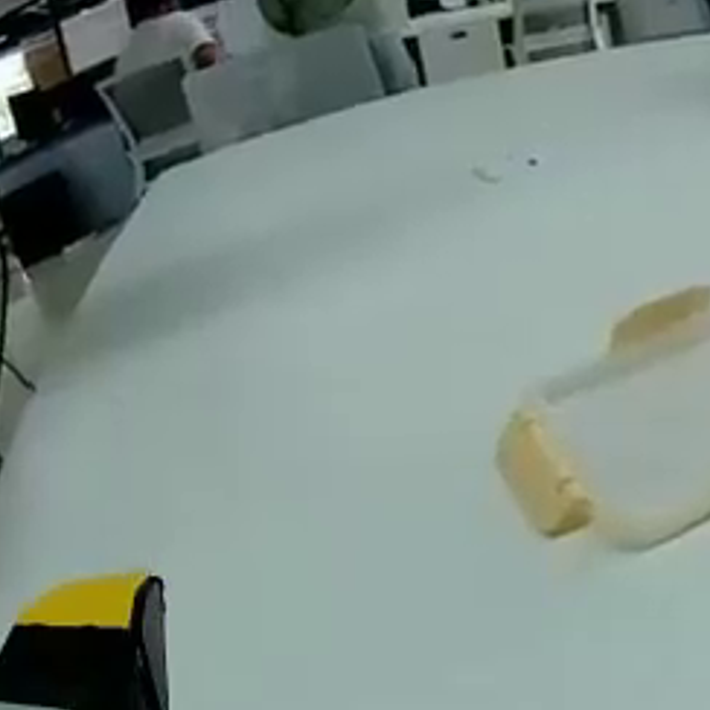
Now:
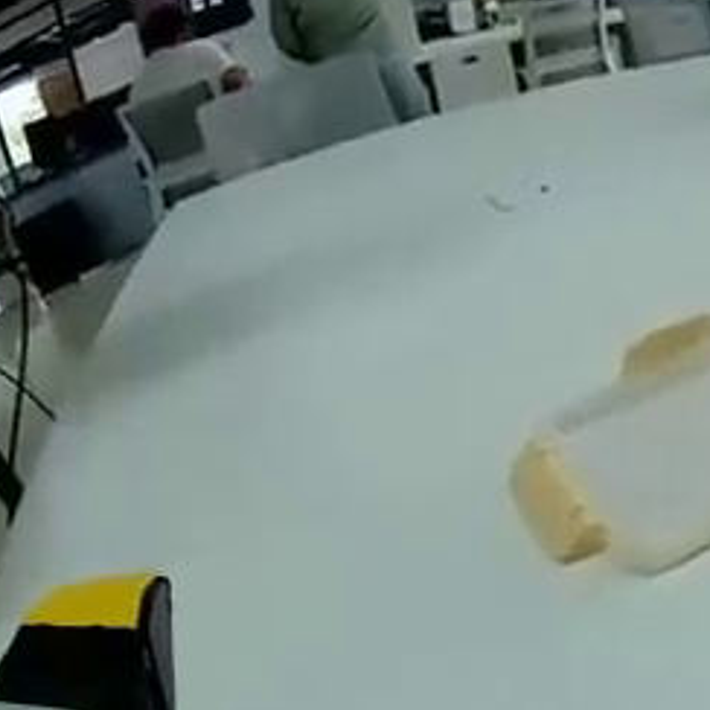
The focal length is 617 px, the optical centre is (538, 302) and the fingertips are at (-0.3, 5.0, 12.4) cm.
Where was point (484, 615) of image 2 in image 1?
[469, 590]
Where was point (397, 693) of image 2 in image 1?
[381, 672]
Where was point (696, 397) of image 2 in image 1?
[686, 371]
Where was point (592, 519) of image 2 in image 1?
[578, 492]
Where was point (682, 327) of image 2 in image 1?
[671, 300]
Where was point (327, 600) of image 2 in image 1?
[312, 576]
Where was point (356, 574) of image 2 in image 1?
[340, 548]
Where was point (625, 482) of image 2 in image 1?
[613, 455]
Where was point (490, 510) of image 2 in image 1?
[476, 483]
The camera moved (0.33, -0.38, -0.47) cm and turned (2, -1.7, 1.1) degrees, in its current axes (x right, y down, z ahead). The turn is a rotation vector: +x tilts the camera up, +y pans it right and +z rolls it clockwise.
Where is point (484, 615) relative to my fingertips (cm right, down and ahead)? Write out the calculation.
Same point in image 1: (469, 590)
Lens distortion: too large to triangulate
Depth ~ 22.1 cm
Right of the camera ~ -2.1 cm
Down from the camera ~ 12.4 cm
From the fingertips = (right, down, depth) - fingertips = (-2.1, 12.4, 22.1) - (-0.3, 5.0, 12.4) = (-1.8, 7.4, 9.7) cm
Between the fingers? no
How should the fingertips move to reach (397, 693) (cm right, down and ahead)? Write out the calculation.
Same point in image 1: (381, 672)
Lens distortion: too large to triangulate
Depth ~ 19.2 cm
Right of the camera ~ -5.3 cm
Down from the camera ~ 14.6 cm
From the fingertips = (right, down, depth) - fingertips = (-5.3, 14.6, 19.2) - (-0.3, 5.0, 12.4) = (-5.0, 9.6, 6.8) cm
Between the fingers? no
